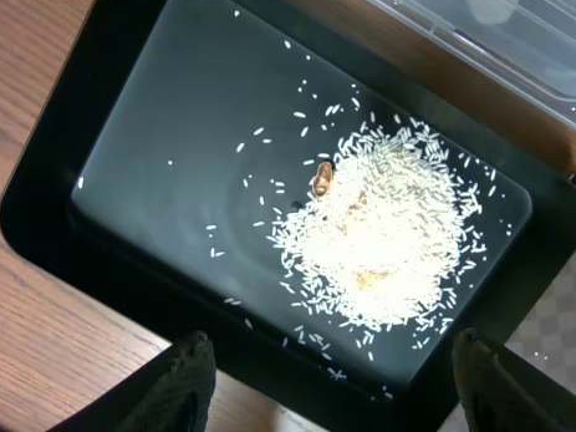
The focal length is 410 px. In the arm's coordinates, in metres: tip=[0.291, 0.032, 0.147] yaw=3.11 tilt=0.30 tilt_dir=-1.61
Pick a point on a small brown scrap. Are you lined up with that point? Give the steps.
Small brown scrap: at (321, 181)
Going straight down, the gripper lands at: (328, 226)
Offset right in the image ≈ -0.004 m
Offset up in the image ≈ 0.028 m
Image right, in the arm's axes = (cos(yaw), sin(yaw)) = (cos(3.11), sin(3.11)) = (-1.000, 0.032)
Image up, in the arm's axes = (-sin(yaw), cos(yaw)) = (-0.032, -1.000)
Move = offset right × image right + offset up × image up = -0.004 × (-1.000, 0.032) + 0.028 × (-0.032, -1.000) = (0.003, -0.028) m
New position = tip + move = (0.291, 0.032) + (0.003, -0.028) = (0.294, 0.004) m
Distance to move = √(0.003² + (-0.028)²) = 0.028 m
Lined up (within 0.02 m)? 0.028 ≥ 0.02, so no
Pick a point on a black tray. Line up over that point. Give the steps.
Black tray: at (41, 197)
Going straight down, the gripper lands at: (328, 226)
Offset right in the image ≈ -0.167 m
Offset up in the image ≈ 0.019 m
Image right, in the arm's axes = (cos(yaw), sin(yaw)) = (cos(3.11), sin(3.11)) = (-1.000, 0.032)
Image up, in the arm's axes = (-sin(yaw), cos(yaw)) = (-0.032, -1.000)
Move = offset right × image right + offset up × image up = -0.167 × (-1.000, 0.032) + 0.019 × (-0.032, -1.000) = (0.166, -0.024) m
New position = tip + move = (0.291, 0.032) + (0.166, -0.024) = (0.457, 0.008) m
Distance to move = √(0.166² + (-0.024)²) = 0.168 m
Lined up before the move (within 0.02 m)? 0.168 ≥ 0.02, so no
